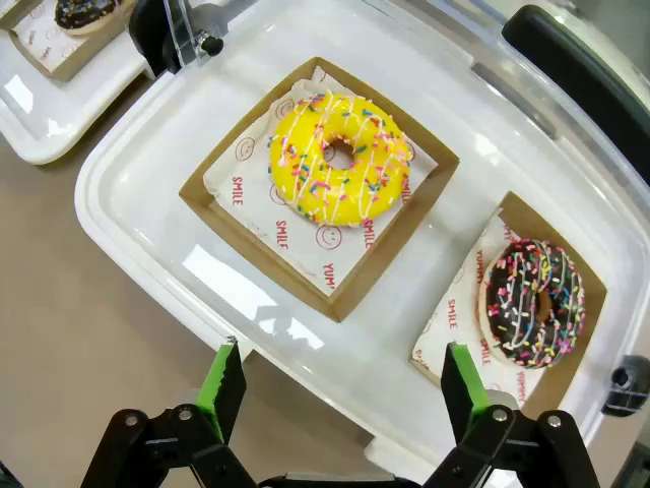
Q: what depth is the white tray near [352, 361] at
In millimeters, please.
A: 238
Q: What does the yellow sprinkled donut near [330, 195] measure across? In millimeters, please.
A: 90
